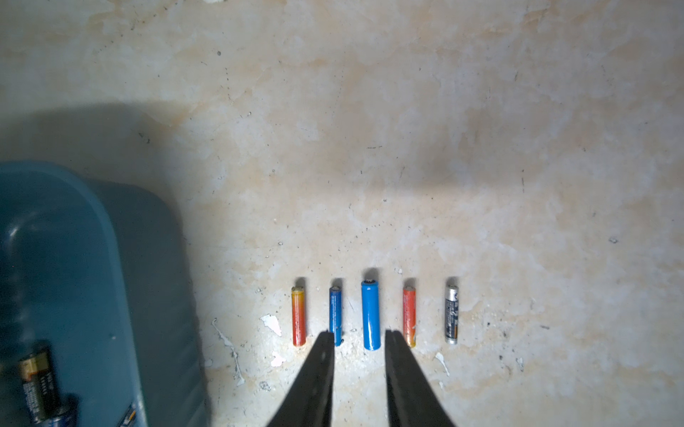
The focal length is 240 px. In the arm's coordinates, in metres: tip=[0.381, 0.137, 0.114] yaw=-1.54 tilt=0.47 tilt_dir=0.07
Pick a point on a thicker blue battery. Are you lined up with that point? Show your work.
Thicker blue battery: at (369, 285)
Going straight down, the gripper lands at: (352, 276)
Gap right in the picture ~ 0.014 m
Gap up in the picture ~ -0.003 m
Picture right, in the arm's axes = (cos(yaw), sin(yaw)) = (cos(-1.54), sin(-1.54)) = (0.031, -1.000)
Picture up, in the arm's axes = (-sin(yaw), cos(yaw)) = (1.000, 0.031)
Move = gap right * picture right + gap up * picture up = 0.014 * (0.031, -1.000) + (-0.003) * (1.000, 0.031) = (-0.003, -0.014) m
Goal = tip + move = (0.381, 0.137) + (-0.003, -0.014) = (0.378, 0.123) m
Distance to move = sqrt((-0.003)**2 + (-0.014)**2) = 0.014 m
Lined up (within 0.02 m)? 0.014 < 0.02, so yes
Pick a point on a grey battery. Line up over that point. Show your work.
Grey battery: at (452, 286)
Going straight down, the gripper lands at: (352, 276)
Gap right in the picture ~ 0.080 m
Gap up in the picture ~ -0.006 m
Picture right, in the arm's axes = (cos(yaw), sin(yaw)) = (cos(-1.54), sin(-1.54)) = (0.031, -1.000)
Picture up, in the arm's axes = (-sin(yaw), cos(yaw)) = (1.000, 0.031)
Move = gap right * picture right + gap up * picture up = 0.080 * (0.031, -1.000) + (-0.006) * (1.000, 0.031) = (-0.004, -0.080) m
Goal = tip + move = (0.381, 0.137) + (-0.004, -0.080) = (0.377, 0.057) m
Distance to move = sqrt((-0.004)**2 + (-0.080)**2) = 0.080 m
Already lined up (within 0.02 m)? 0.080 >= 0.02, so no
